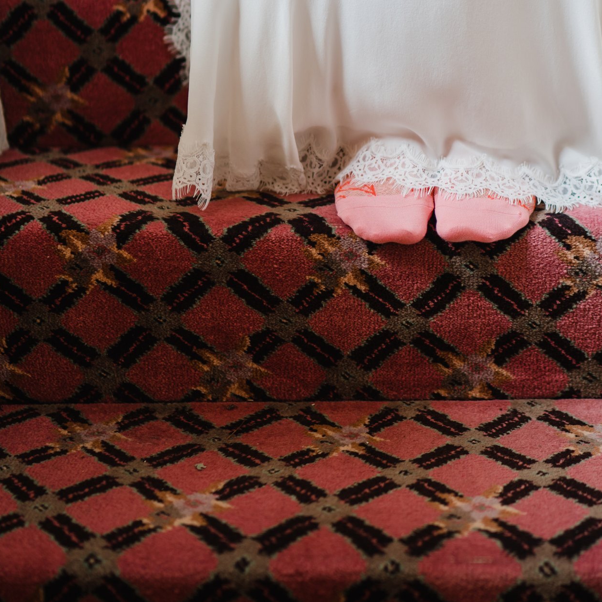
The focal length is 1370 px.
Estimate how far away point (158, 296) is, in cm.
126.3
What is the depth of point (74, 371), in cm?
128.0
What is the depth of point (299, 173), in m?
1.348
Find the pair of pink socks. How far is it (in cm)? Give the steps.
Pixel: (418, 208)
Edges: (337, 208), (527, 220)
Span in pixels = sqrt((527 - 337)^2 + (220 - 208)^2) = 190 px
Physical span ≈ 17.5 cm
Depth = focal length * physical span / span in pixels = 1370 * 17.5 / 190 = 126.2 cm
